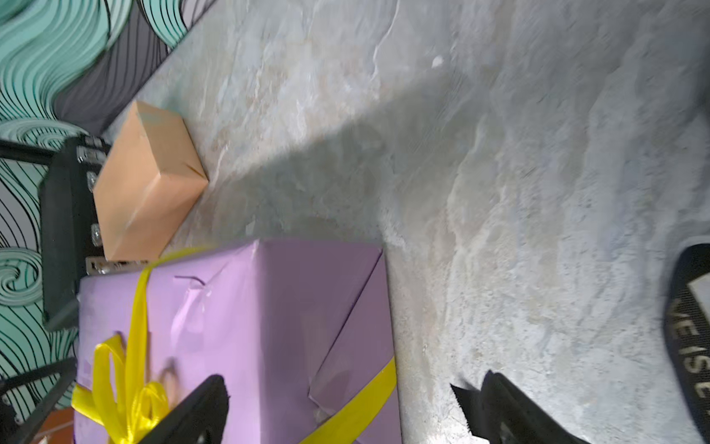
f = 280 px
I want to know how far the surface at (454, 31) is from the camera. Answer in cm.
22.6 cm
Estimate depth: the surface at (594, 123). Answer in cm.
18.0 cm
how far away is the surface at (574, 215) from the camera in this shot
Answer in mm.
181 mm
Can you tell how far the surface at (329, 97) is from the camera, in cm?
28.1 cm
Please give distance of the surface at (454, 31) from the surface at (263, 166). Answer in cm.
21.8 cm
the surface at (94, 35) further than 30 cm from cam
yes
